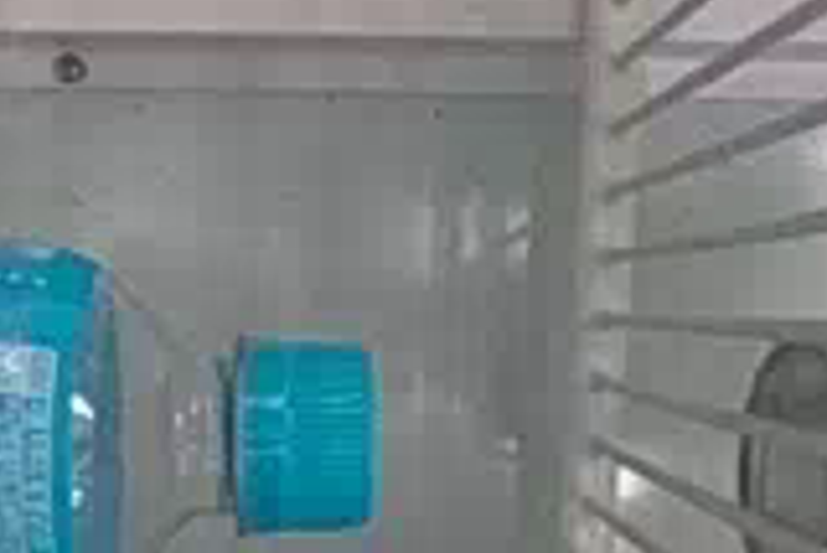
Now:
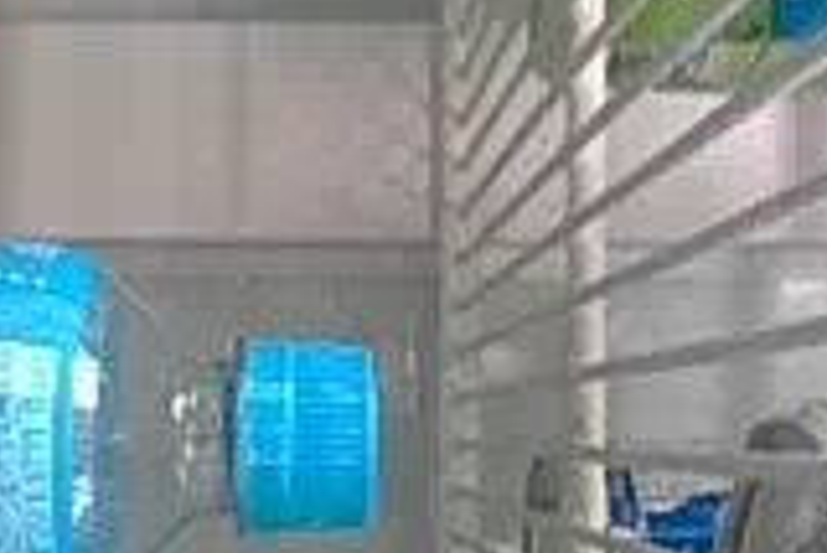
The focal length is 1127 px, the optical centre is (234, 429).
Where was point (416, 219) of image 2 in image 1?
[555, 9]
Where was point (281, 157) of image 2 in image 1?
out of view
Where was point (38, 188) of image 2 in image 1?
out of view
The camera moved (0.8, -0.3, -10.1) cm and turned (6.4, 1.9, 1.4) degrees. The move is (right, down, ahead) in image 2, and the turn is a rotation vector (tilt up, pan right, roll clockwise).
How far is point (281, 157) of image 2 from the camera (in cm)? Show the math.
In image 1: out of view, so can't triangulate
Estimated depth: about 42.4 cm
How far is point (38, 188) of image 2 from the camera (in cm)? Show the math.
In image 1: out of view, so can't triangulate
Estimated depth: about 42.9 cm
